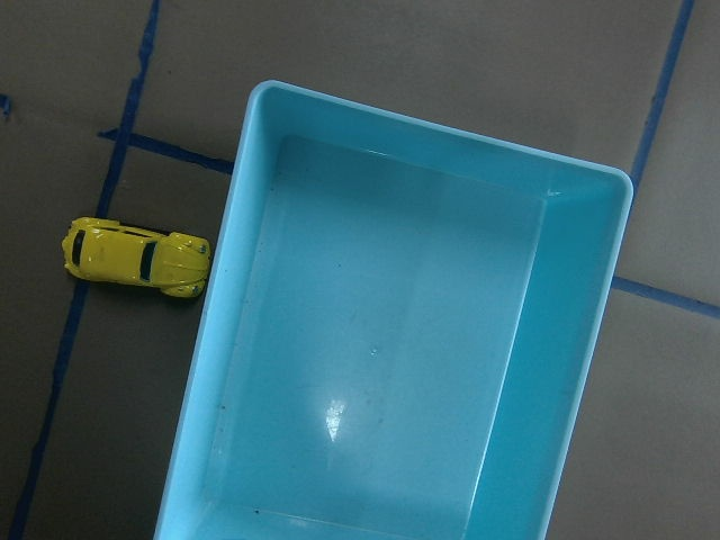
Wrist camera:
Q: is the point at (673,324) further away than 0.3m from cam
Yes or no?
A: Yes
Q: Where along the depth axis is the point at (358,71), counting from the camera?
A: 0.41m
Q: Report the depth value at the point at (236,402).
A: 0.42m
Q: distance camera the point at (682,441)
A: 0.46m
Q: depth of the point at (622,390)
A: 0.45m
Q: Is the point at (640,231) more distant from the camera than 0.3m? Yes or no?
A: Yes
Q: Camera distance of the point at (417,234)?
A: 0.42m
